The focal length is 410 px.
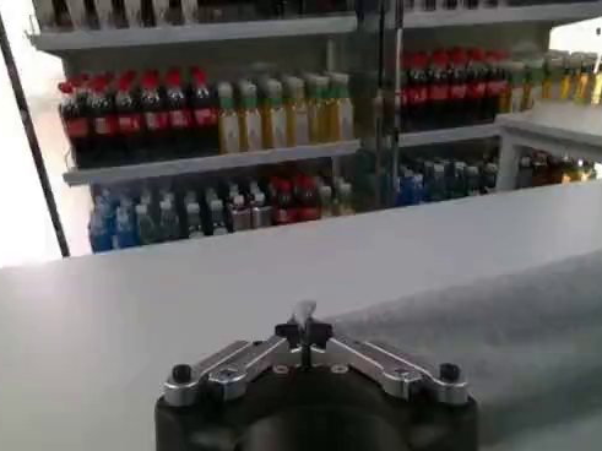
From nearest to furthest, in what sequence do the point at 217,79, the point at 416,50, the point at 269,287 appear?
the point at 269,287
the point at 217,79
the point at 416,50

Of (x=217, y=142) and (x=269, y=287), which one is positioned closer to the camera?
(x=269, y=287)

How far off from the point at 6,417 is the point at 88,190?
4.459 feet

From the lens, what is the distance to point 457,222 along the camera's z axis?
0.51 meters

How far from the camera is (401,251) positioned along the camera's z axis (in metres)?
0.45

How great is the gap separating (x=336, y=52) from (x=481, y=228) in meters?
1.27

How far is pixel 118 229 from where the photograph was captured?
3.906ft

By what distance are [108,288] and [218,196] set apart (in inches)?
39.32

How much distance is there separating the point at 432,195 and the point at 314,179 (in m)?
0.42

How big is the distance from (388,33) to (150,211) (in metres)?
0.84

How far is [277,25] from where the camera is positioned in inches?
44.48

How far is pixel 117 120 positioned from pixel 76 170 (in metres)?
0.18

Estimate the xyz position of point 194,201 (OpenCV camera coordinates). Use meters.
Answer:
(-0.350, -0.078, 1.305)

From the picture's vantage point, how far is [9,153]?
1.63 m

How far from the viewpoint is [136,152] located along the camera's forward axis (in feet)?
3.82

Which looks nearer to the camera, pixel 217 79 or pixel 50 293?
pixel 50 293

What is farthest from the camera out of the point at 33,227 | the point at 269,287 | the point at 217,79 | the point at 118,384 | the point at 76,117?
the point at 33,227

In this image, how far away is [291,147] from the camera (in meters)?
1.25

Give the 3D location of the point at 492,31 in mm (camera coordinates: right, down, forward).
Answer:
(766, -781, 1672)

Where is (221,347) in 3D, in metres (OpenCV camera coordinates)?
(-0.062, 0.094, 0.308)

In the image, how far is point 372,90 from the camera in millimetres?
1205

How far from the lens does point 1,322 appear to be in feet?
1.14

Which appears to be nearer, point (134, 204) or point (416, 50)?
point (134, 204)
